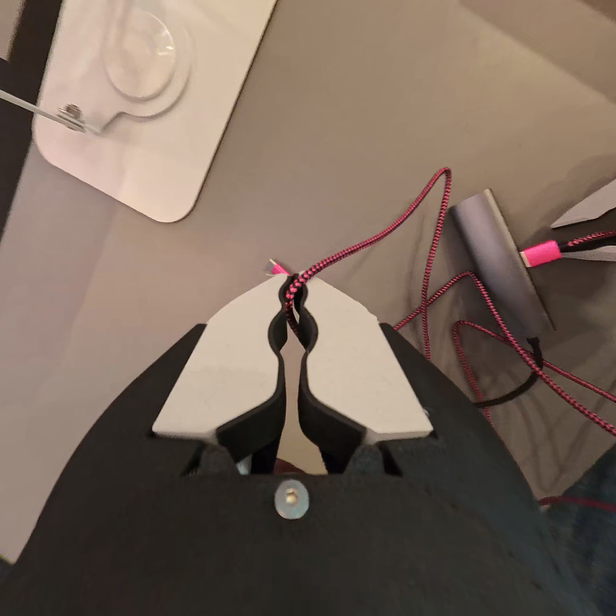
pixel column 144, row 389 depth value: 7.1 centimeters
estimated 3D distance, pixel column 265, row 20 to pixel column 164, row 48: 8.3 centimeters
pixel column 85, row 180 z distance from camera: 25.2 centimeters
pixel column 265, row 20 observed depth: 21.1 centimeters
